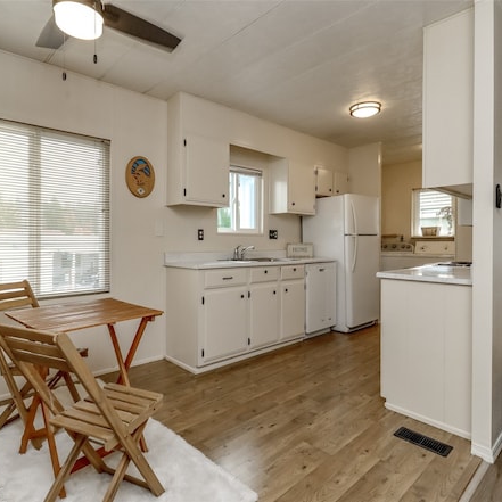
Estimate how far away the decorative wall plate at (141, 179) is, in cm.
329.7
